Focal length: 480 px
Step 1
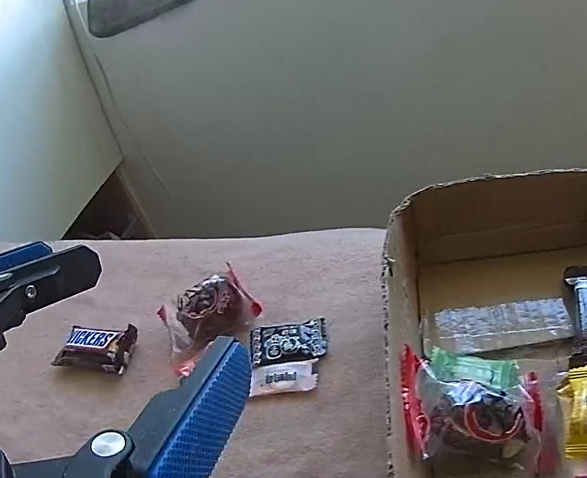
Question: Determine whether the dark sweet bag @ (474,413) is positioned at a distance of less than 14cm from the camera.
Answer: No

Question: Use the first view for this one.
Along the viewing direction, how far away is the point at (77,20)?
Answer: 74cm

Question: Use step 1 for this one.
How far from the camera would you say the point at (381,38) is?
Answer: 63cm

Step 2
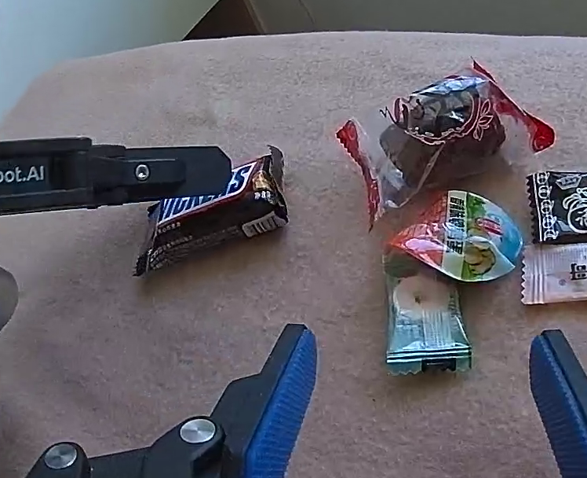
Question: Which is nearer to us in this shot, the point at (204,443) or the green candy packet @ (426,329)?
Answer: The point at (204,443)

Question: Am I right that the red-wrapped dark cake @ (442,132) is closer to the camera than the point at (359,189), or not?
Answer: Yes

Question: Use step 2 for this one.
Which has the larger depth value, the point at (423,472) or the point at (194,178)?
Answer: The point at (194,178)

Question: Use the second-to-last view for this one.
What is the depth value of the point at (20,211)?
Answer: 69cm

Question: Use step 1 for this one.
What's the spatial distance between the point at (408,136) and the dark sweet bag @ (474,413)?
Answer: 59cm

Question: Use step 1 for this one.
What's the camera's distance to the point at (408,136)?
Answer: 72cm

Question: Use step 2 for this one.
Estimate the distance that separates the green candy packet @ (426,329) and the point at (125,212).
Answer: 17cm

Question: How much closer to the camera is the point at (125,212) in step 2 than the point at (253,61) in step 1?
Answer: 46cm

